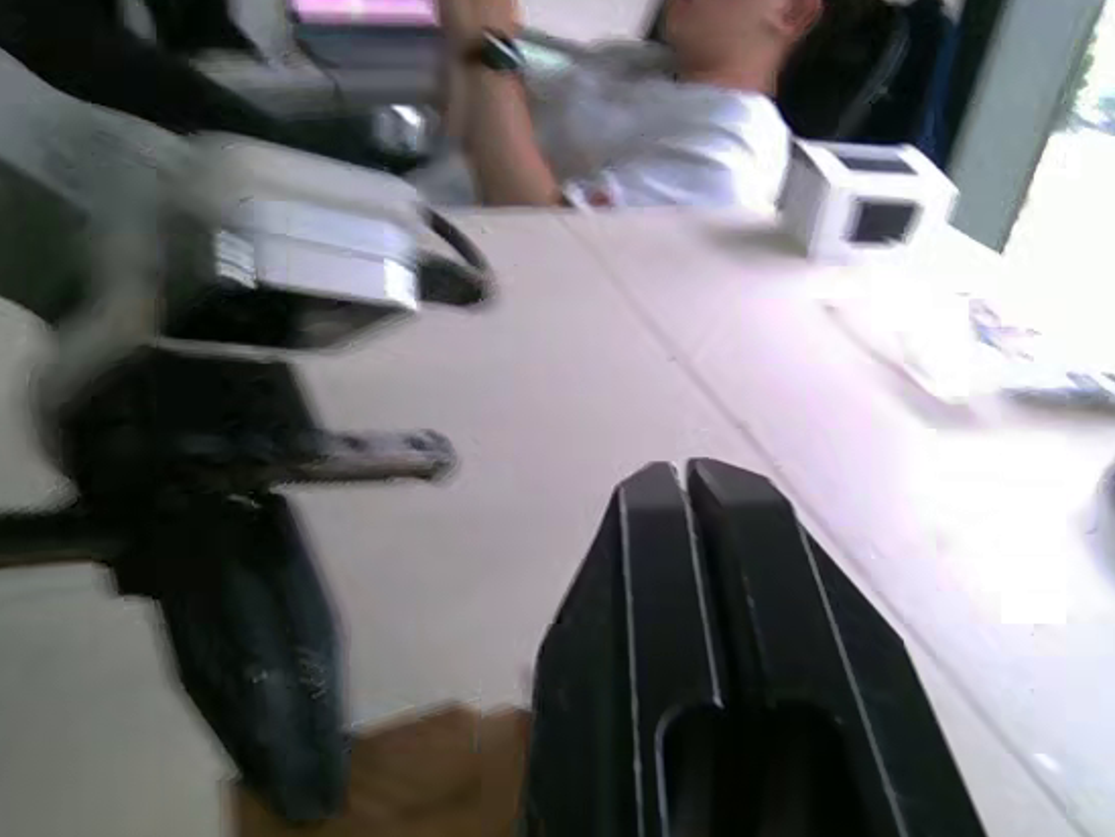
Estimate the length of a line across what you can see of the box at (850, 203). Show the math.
True size: about 13.3 cm
Opposite edges: (780, 199), (951, 209)
Size in pixels = sqrt((951 - 780)^2 + (209 - 199)^2) = 171 px
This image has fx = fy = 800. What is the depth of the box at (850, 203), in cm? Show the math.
Depth = focal length * true size / size in pixels = 800 * 13.3 / 171 = 62.2 cm
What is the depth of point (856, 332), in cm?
52.8
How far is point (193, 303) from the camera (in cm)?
14.5
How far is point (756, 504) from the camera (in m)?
0.076
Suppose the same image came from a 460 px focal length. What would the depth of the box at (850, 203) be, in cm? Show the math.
Depth = focal length * true size / size in pixels = 460 * 13.3 / 171 = 35.8 cm
